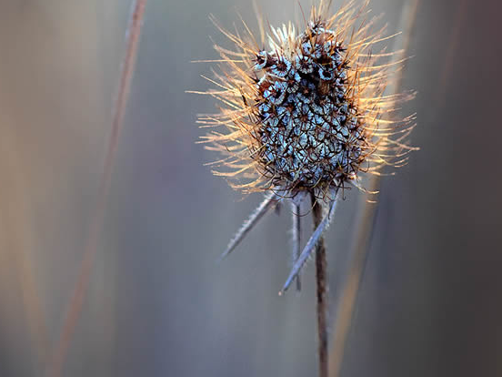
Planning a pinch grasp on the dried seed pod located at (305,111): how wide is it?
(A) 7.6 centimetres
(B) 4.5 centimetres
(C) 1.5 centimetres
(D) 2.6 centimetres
C
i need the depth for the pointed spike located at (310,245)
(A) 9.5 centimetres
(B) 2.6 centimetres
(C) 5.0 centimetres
C
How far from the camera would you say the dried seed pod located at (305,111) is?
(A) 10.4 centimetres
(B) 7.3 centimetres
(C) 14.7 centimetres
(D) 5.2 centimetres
D
